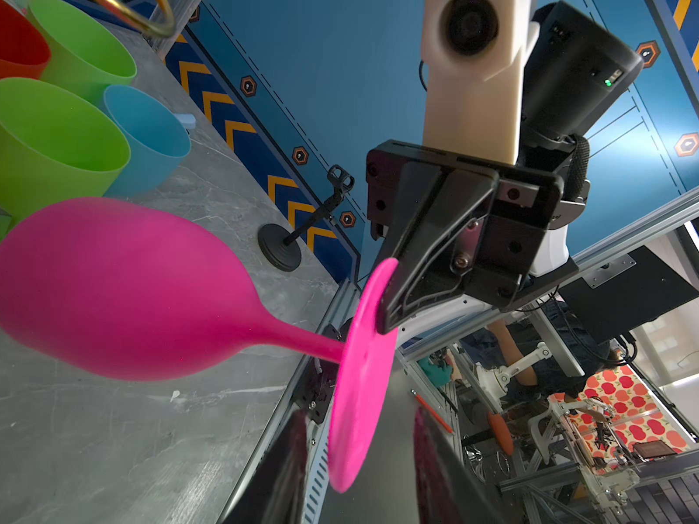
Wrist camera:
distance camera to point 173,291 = 12.2 cm
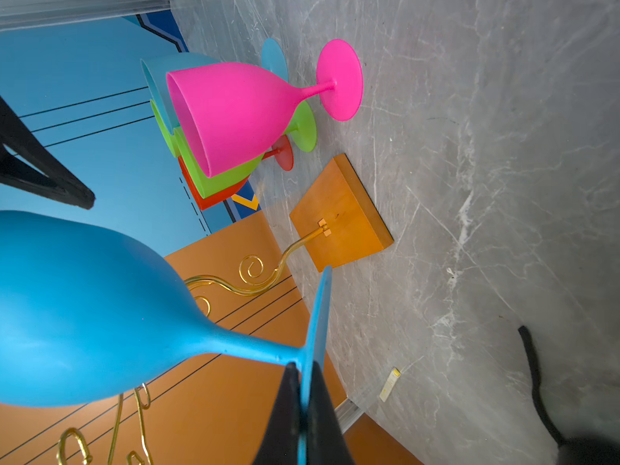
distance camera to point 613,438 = 20.7 cm
